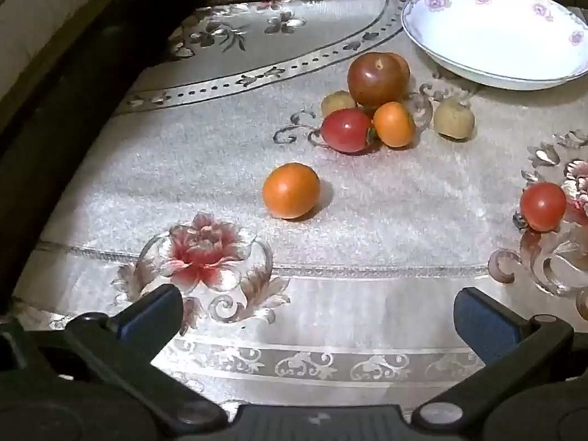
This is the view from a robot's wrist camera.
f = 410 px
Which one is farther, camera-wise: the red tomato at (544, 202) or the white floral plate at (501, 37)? the white floral plate
